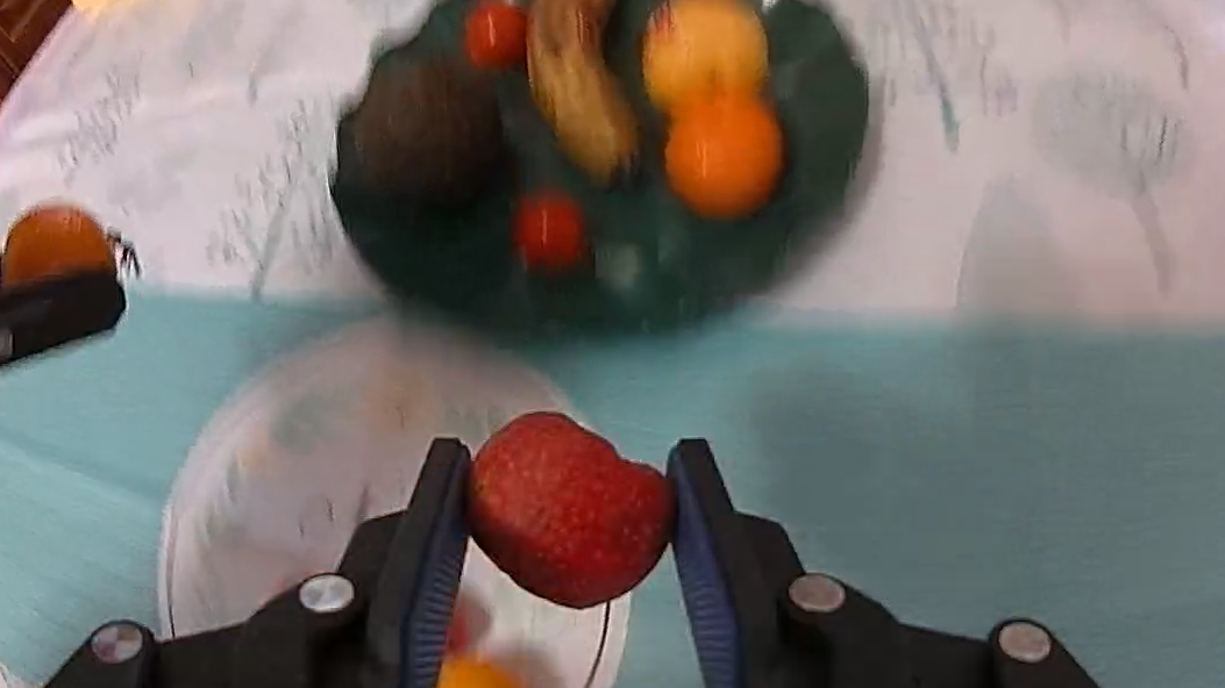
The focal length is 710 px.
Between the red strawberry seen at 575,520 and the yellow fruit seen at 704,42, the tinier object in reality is the red strawberry.
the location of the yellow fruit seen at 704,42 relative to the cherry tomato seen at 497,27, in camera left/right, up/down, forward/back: 8.9 cm right, 2.9 cm down and 6.3 cm back
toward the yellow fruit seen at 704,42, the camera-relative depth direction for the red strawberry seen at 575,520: farther
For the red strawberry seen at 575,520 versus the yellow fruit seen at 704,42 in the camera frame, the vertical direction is down.
